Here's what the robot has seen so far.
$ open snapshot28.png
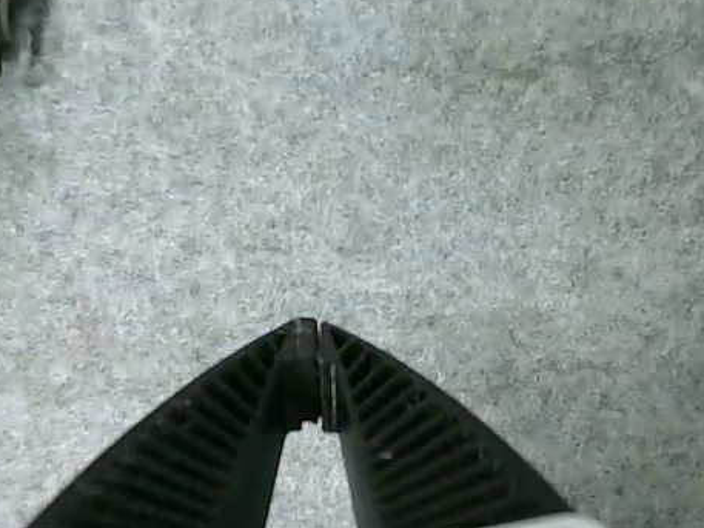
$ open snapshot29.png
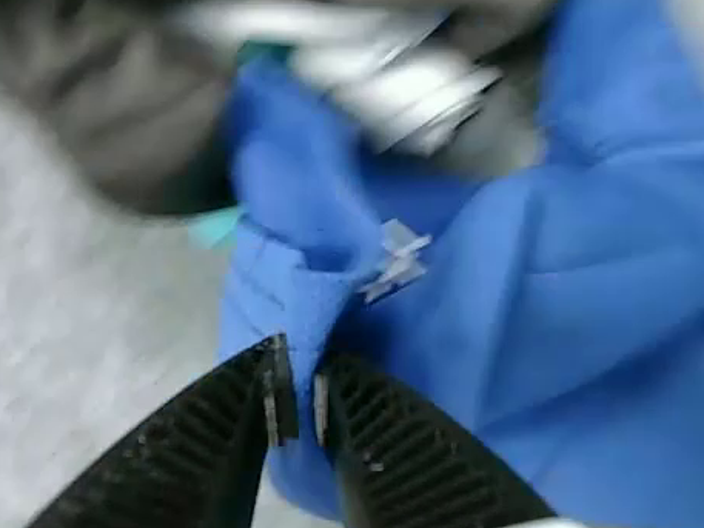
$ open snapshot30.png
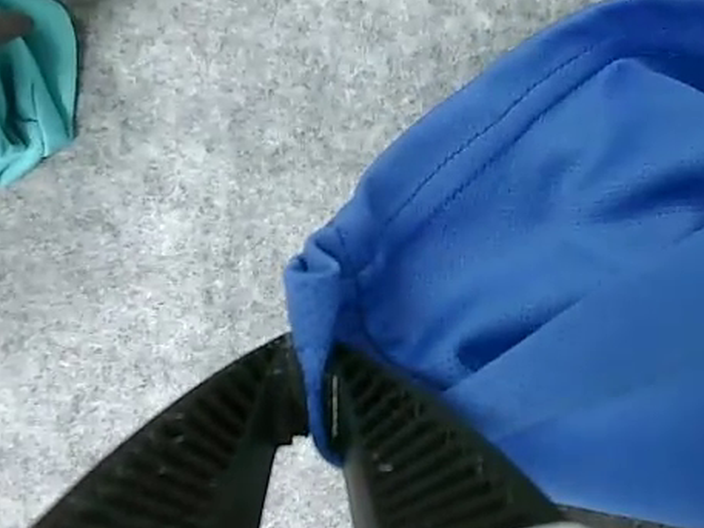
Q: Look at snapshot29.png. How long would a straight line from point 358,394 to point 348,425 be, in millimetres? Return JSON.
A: {"answer_mm": 8}
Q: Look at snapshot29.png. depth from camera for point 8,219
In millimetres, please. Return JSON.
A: {"answer_mm": 257}
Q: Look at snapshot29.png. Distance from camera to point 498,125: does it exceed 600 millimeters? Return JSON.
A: {"answer": false}
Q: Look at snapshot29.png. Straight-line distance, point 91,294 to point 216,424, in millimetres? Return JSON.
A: {"answer_mm": 173}
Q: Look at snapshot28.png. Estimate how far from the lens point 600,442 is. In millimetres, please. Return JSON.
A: {"answer_mm": 219}
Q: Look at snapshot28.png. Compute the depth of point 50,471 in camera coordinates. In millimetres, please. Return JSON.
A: {"answer_mm": 220}
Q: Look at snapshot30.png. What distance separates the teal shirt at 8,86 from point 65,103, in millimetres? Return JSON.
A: {"answer_mm": 15}
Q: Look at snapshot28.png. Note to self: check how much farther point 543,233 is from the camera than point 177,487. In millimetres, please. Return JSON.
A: {"answer_mm": 109}
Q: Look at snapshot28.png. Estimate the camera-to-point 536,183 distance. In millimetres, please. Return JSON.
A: {"answer_mm": 195}
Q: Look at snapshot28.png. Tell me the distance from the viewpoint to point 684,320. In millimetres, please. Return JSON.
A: {"answer_mm": 208}
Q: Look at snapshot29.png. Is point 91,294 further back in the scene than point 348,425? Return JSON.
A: {"answer": true}
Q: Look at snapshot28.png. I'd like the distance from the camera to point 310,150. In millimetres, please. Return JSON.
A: {"answer_mm": 192}
